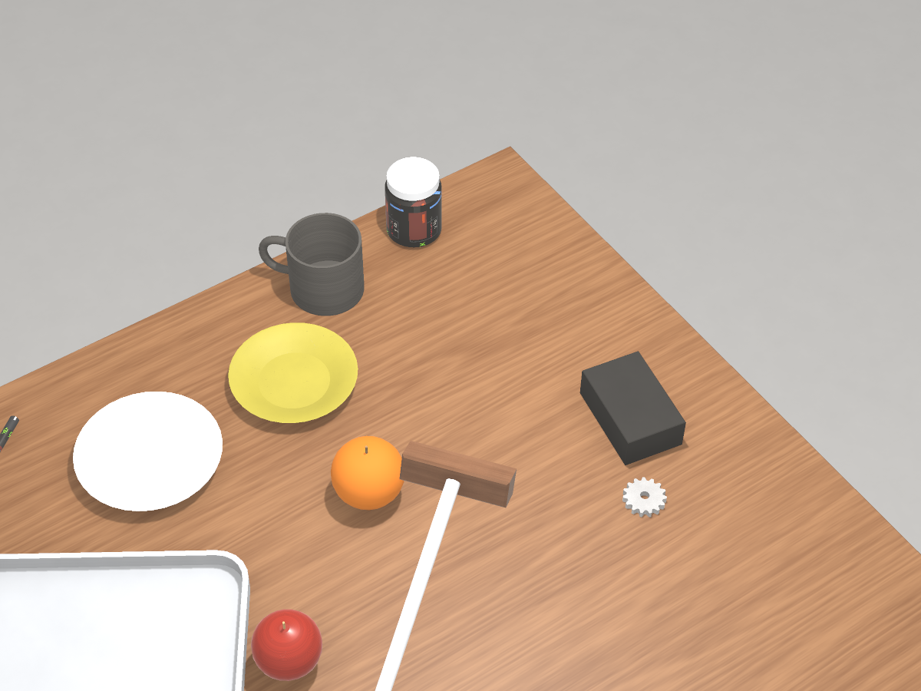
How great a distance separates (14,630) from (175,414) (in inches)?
11.70

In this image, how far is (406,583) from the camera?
171.9 centimetres

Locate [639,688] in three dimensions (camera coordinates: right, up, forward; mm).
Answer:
(175, -334, 1644)

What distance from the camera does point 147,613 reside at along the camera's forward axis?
169.1cm

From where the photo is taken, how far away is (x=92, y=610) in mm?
1693

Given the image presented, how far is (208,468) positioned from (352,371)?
0.198 meters

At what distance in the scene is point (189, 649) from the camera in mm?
1665

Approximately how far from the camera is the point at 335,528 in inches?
69.34

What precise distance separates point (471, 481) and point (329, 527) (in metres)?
0.453

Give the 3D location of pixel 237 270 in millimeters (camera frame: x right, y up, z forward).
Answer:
(-431, 145, 3264)

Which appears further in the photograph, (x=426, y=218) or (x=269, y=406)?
(x=426, y=218)

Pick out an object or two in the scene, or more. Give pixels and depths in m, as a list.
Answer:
- gear [642,504]: 1.774 m
- mug [321,249]: 1.984 m

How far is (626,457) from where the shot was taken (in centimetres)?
180.3

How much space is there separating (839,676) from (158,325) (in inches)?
33.39

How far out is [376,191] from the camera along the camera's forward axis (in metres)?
3.404

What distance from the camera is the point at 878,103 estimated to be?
358.3 centimetres

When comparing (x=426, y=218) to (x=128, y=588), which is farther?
(x=426, y=218)

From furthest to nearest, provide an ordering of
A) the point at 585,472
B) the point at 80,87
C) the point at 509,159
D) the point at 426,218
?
the point at 80,87
the point at 509,159
the point at 426,218
the point at 585,472
